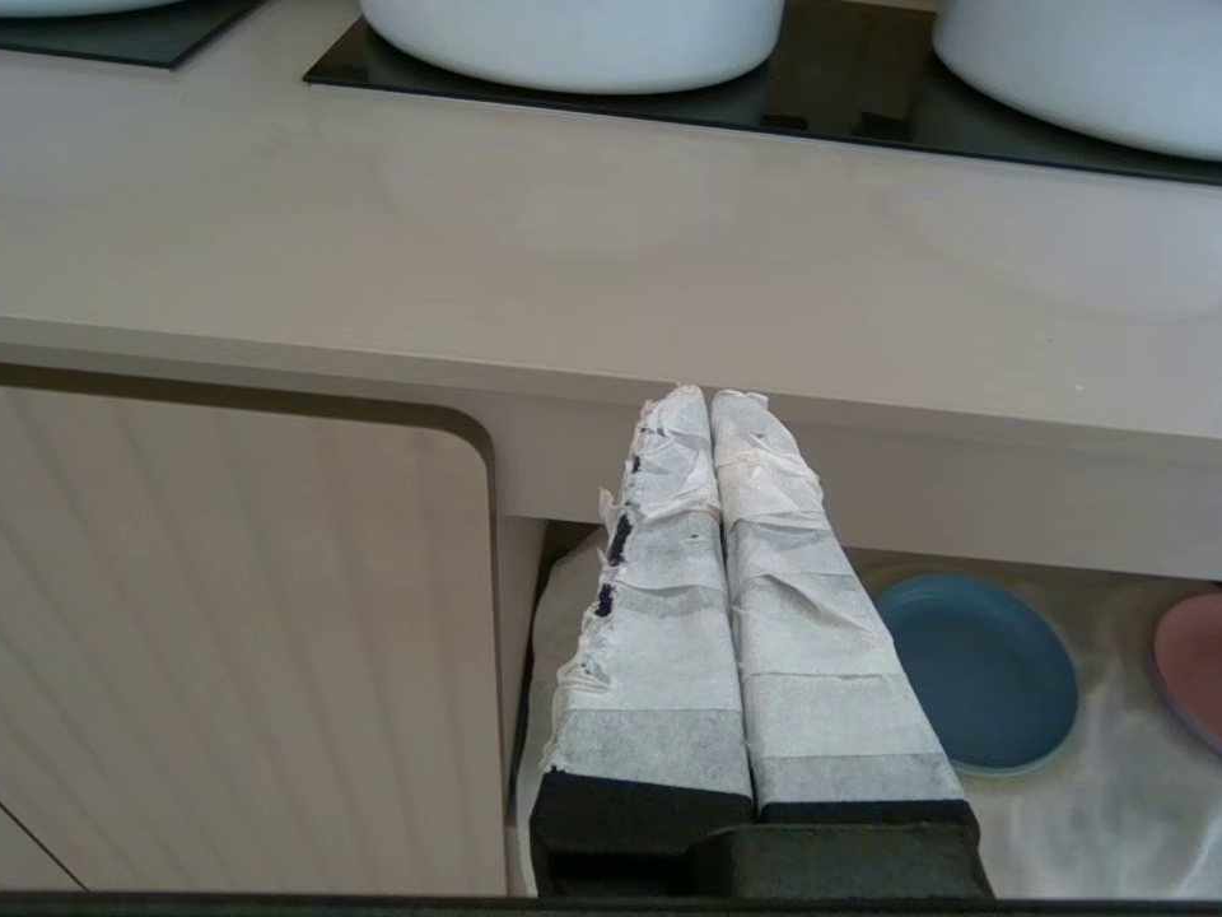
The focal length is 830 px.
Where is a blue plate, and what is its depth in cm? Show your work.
Position in the image: (985, 660)
Endpoints: (942, 574), (1036, 763)
Apparent size = sqrt((1036 - 942)^2 + (763 - 574)^2) = 211 px
True size: about 18.4 cm
Depth = focal length * true size / apparent size = 830 * 18.4 / 211 = 72.4 cm
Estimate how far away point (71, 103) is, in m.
0.475
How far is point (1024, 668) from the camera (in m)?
0.772
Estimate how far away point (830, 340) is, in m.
0.382
